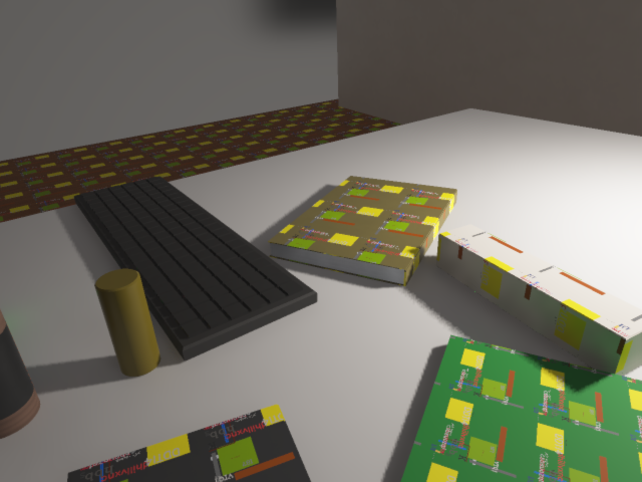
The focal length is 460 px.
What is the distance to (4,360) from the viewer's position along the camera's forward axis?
0.298 m

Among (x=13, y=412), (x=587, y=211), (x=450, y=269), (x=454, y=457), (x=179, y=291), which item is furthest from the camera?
(x=587, y=211)

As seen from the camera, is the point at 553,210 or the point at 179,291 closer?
the point at 179,291

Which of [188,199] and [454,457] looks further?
[188,199]

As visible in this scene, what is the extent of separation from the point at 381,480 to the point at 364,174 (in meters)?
0.543

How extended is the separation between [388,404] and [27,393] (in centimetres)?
24.9

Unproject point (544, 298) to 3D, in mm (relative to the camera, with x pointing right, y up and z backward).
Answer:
(178, -46, -369)

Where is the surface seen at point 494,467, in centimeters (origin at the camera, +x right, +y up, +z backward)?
(9.9, -13.0, -26.6)

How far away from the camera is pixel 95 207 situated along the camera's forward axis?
2.056 ft

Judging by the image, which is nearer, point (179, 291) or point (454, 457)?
point (454, 457)

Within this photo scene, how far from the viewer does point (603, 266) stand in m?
0.473

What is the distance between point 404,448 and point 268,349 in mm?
136

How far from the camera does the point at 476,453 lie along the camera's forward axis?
0.275m

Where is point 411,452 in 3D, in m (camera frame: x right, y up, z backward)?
(0.054, -0.126, -0.277)

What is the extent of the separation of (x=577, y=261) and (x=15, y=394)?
508mm

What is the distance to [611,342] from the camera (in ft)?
1.069

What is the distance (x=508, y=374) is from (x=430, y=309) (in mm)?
100

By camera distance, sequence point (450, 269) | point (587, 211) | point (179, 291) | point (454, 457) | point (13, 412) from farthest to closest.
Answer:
1. point (587, 211)
2. point (450, 269)
3. point (179, 291)
4. point (13, 412)
5. point (454, 457)

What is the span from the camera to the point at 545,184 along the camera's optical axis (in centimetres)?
68.2

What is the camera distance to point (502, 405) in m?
0.306

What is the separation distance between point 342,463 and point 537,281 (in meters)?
0.218

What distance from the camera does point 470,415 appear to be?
0.300 meters

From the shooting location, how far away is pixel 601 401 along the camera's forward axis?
1.003 feet
